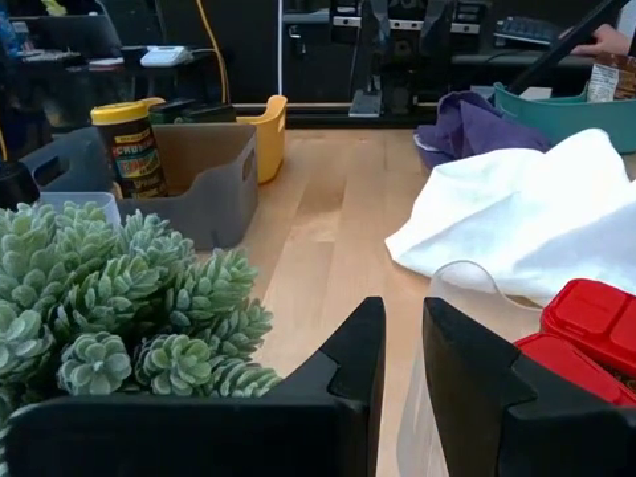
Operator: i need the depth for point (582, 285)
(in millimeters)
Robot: Estimated at 194 mm.
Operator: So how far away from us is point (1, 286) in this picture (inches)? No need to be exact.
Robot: About 5 in from the camera.
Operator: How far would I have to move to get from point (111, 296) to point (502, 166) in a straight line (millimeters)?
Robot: Looks like 325 mm.
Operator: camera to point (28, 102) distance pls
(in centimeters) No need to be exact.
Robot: It's about 260 cm away.
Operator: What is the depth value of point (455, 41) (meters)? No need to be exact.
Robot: Maybe 0.51 m.
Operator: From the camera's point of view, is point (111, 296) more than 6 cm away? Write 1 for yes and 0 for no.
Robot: 1
